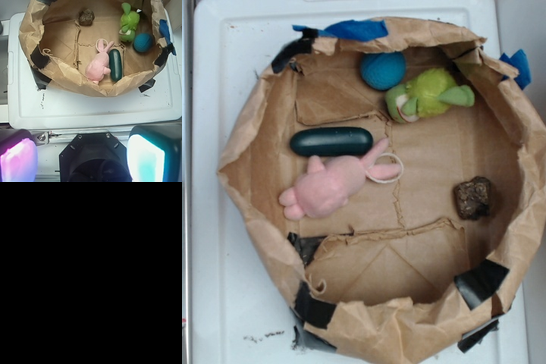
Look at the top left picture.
The z-distance from the camera to the green animal at pixel column 128, row 22 is 25.3 centimetres.
Taking depth into account, the green animal at pixel column 128, row 22 and point column 128, row 74 are 10.6 centimetres apart.
As far as I can tell, point column 95, row 44 is 29.6 centimetres from the camera.
From where the picture was taken, point column 151, row 117 is about 28.5 centimetres away.
A string stretched from point column 156, row 113 to point column 12, row 94 would measure 33.3 centimetres.
The range from the camera to point column 25, row 70 is 28.1 centimetres.
The Euclidean distance from point column 61, row 44 to point column 95, row 44 measures 7.9 centimetres.
